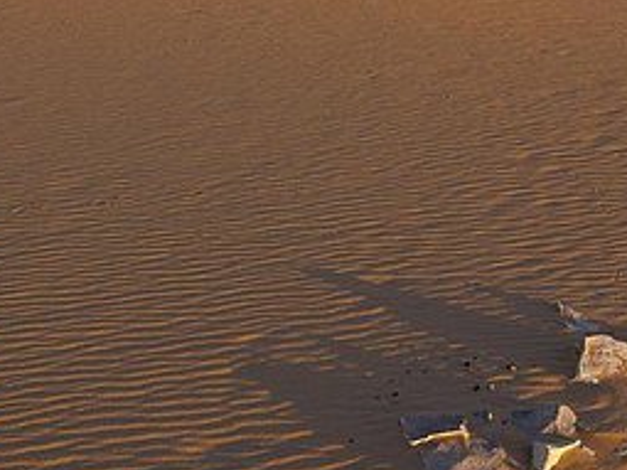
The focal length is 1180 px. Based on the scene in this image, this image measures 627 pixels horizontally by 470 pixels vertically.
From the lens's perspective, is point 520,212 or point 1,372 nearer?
point 1,372

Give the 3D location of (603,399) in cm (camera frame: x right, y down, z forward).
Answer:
(160, 90, 664)

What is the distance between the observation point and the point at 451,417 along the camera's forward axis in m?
6.18

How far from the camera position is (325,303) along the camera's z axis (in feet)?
26.0

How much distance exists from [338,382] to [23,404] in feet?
5.79

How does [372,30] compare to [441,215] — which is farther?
[372,30]

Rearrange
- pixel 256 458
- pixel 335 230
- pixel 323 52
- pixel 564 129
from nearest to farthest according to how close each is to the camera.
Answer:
pixel 256 458, pixel 335 230, pixel 564 129, pixel 323 52

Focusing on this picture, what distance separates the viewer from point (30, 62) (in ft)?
51.2

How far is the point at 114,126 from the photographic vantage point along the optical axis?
12.4m

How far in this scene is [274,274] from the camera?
8476mm

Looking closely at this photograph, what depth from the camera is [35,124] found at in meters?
12.4

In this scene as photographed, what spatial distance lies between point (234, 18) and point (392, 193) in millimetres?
9824

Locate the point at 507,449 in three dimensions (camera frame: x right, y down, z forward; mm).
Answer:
(969, 1065, 6007)

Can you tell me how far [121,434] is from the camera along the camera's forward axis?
616cm

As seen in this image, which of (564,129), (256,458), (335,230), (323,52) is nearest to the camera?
(256,458)

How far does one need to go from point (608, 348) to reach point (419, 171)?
4.45 m

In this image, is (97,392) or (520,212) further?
(520,212)

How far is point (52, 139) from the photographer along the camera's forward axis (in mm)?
11842

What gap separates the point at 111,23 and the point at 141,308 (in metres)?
11.8

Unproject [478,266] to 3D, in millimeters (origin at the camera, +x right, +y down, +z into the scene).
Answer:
(1208, 231, 8731)

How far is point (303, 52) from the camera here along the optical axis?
16888 mm

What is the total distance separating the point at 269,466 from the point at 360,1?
665 inches

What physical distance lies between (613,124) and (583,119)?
0.35m
